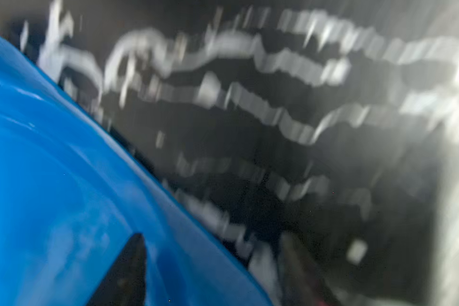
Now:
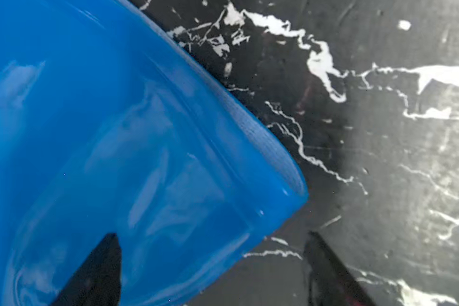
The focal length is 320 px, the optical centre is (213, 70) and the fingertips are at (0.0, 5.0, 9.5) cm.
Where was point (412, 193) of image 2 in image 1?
out of view
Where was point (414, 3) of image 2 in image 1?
[367, 227]
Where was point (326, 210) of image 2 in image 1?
out of view
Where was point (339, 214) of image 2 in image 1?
out of view
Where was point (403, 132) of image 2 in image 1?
out of view
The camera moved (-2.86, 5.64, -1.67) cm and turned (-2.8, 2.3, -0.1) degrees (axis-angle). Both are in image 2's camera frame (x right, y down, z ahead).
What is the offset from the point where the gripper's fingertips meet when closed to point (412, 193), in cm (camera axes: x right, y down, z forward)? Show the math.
In image 1: out of view, so can't triangulate
Estimated depth ≈ 11.7 cm
Right of the camera ≈ 7.3 cm
Down from the camera ≈ 4.2 cm
Offset = (right, down, depth) - fingertips = (7.3, 4.2, 11.7) - (0.0, 5.0, 9.5) = (7.3, -0.8, 2.2) cm
Between the fingers? no
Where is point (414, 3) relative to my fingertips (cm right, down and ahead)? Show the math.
In image 1: (367, 227)
Lens distortion: small
With the camera's turn undone = (367, 227) rotated by (2.8, -2.3, 0.1) degrees = (348, 206)
Shift in y = 206 - 3 = 203 px
Pixels from centre = 206 - 70 = 136 px
Depth = (focal length · move down - pixels from centre · move ahead) / shift = (320 · 5.64 - 136 · (-1.67)) / 203 = (1804.8 - (-227.12)) / 203 = 2031.92 / 203 = 10.0 cm
Right of the camera = (x - centre x) · depth / focal length = (414 - 213) · 10.0 / 320 = 6.3 cm
Down from the camera = (y - centre y) · depth / focal length = (3 - 70) · 10.0 / 320 = -2.1 cm
Offset = (right, down, depth) - fingertips = (6.3, -2.1, 10.0) - (0.0, 5.0, 9.5) = (6.3, -7.1, 0.5) cm
Between the fingers? no
